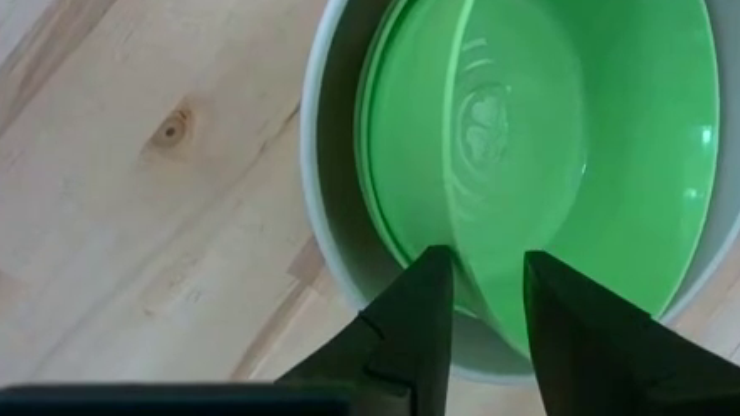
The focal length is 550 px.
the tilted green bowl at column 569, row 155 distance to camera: 16.8 cm.
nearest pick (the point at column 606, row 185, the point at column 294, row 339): The point at column 606, row 185.
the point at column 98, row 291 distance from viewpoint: 19.8 cm.
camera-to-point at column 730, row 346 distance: 27.9 cm.
